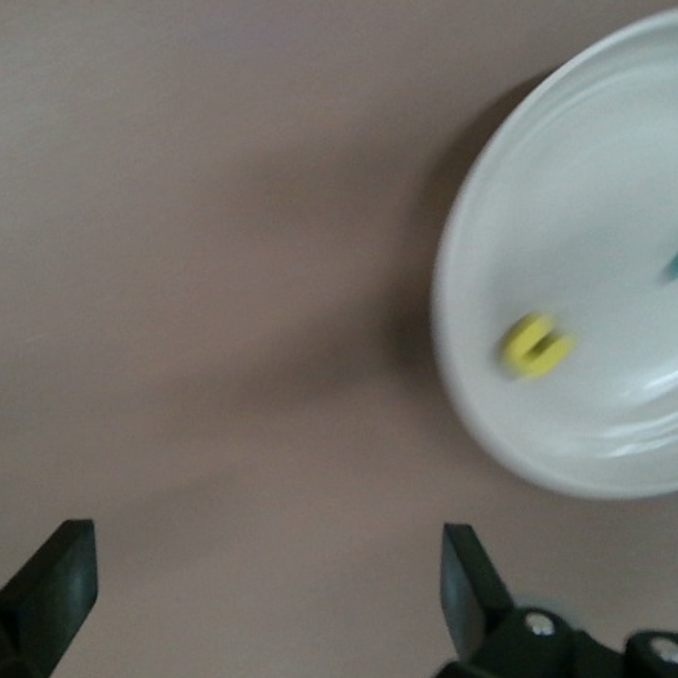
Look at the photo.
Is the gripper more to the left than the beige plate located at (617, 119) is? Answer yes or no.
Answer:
Yes.
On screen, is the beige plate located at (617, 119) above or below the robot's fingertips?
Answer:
Above.
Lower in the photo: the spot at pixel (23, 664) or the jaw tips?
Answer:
The spot at pixel (23, 664).
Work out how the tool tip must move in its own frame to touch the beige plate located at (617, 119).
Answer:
Right by 13.2 centimeters / up by 13.1 centimeters / forward by 8.5 centimeters.
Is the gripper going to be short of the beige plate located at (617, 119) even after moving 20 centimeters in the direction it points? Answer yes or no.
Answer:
No.
